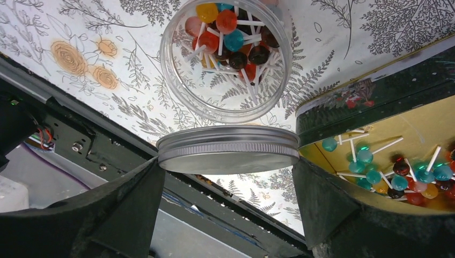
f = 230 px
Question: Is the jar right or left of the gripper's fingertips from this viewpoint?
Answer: left

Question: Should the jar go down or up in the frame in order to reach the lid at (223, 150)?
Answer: down

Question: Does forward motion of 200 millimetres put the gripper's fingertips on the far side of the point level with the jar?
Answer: yes

